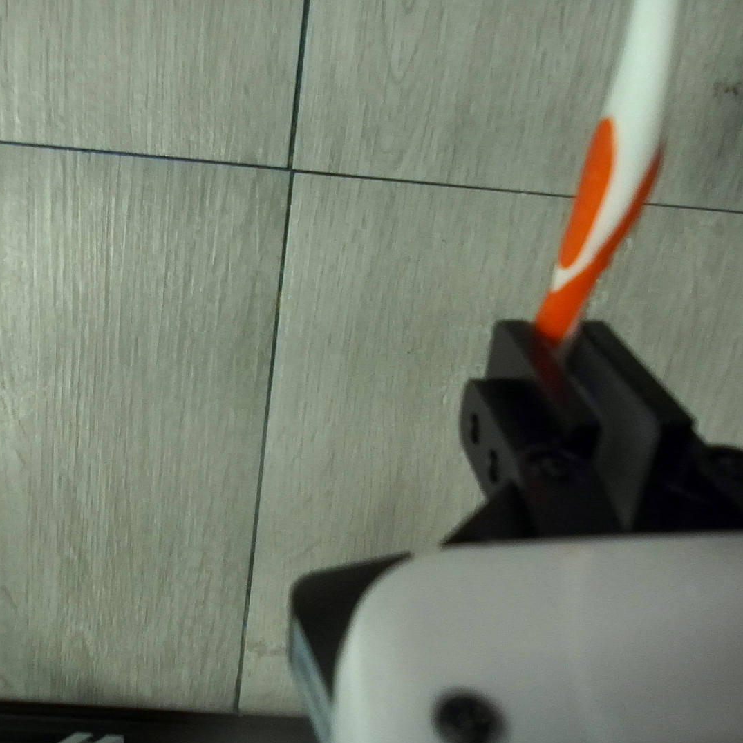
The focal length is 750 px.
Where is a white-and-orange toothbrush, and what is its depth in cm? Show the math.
Pixel: (623, 159)
Edge pixels: (585, 162), (652, 183)
Apparent size = sqrt((652 - 585)**2 + (183 - 162)**2) = 70 px
Real size ~ 1.1 cm
Depth = focal length * real size / apparent size = 750 * 1.1 / 70 = 11.8 cm
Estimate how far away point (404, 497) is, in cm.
38.2
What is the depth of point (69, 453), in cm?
36.9
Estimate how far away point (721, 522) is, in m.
0.109
